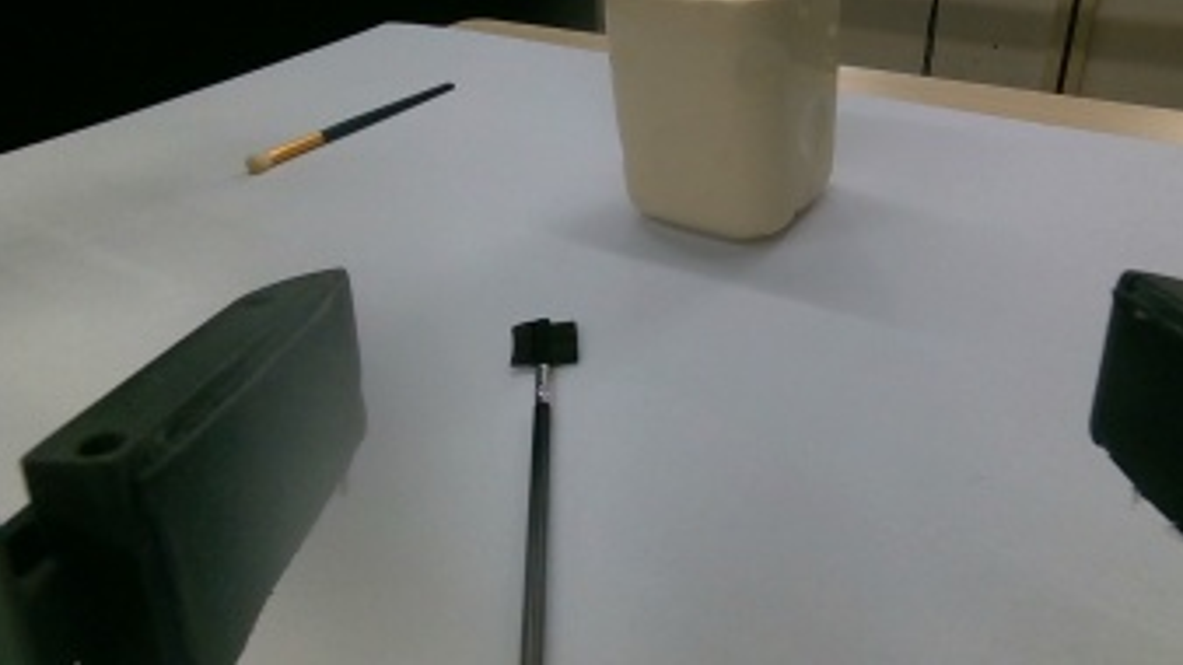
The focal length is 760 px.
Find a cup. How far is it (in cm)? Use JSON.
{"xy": [726, 89], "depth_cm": 29.8}
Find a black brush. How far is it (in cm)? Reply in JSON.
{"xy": [537, 491], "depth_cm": 22.8}
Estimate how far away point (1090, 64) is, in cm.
139.5
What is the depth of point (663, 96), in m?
0.317
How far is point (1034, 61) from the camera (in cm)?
143.7
